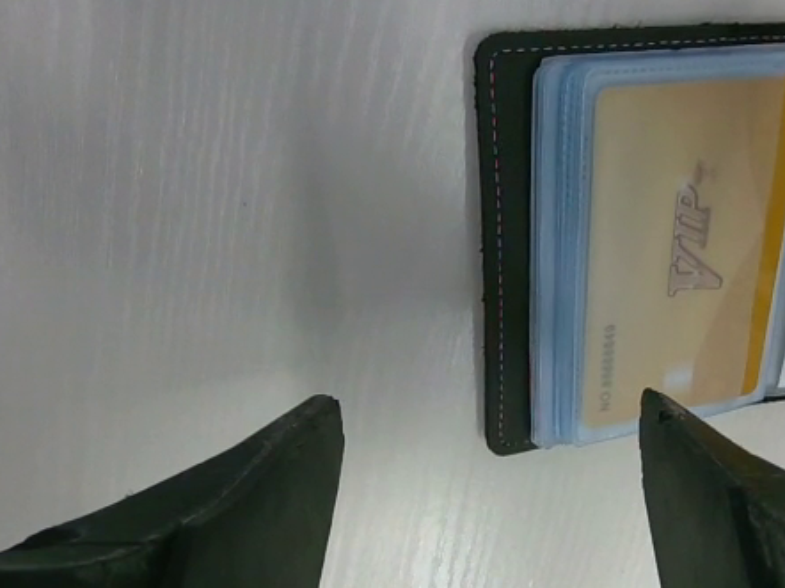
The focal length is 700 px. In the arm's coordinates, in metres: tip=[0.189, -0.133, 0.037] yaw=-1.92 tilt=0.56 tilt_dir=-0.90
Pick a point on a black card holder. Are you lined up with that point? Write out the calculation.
Black card holder: at (507, 59)
Spot straight below the gripper: (457, 362)
Gap right in the picture ~ 0.011 m
Gap up in the picture ~ 0.070 m
Picture right, in the arm's axes = (cos(yaw), sin(yaw)) = (cos(-1.92), sin(-1.92)) = (-0.342, -0.940)
Picture up, in the arm's axes = (-sin(yaw), cos(yaw)) = (0.940, -0.342)
Move = gap right * picture right + gap up * picture up = 0.011 * (-0.342, -0.940) + 0.070 * (0.940, -0.342) = (0.062, -0.034) m
Target = tip + move = (0.189, -0.133) + (0.062, -0.034) = (0.251, -0.167) m
Length of the move = sqrt(0.062**2 + (-0.034)**2) = 0.071 m
Lined up (within 0.02 m)? 0.071 >= 0.02, so no
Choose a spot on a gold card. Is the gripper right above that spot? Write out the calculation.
Gold card: at (693, 157)
Spot straight below the gripper: (457, 362)
Gap right in the picture ~ 0.053 m
Gap up in the picture ~ 0.049 m
Picture right, in the arm's axes = (cos(yaw), sin(yaw)) = (cos(-1.92), sin(-1.92)) = (-0.342, -0.940)
Picture up, in the arm's axes = (-sin(yaw), cos(yaw)) = (0.940, -0.342)
Move = gap right * picture right + gap up * picture up = 0.053 * (-0.342, -0.940) + 0.049 * (0.940, -0.342) = (0.028, -0.067) m
Target = tip + move = (0.189, -0.133) + (0.028, -0.067) = (0.217, -0.200) m
Length of the move = sqrt(0.028**2 + (-0.067)**2) = 0.073 m
Lined up (within 0.02 m)? 0.073 >= 0.02, so no
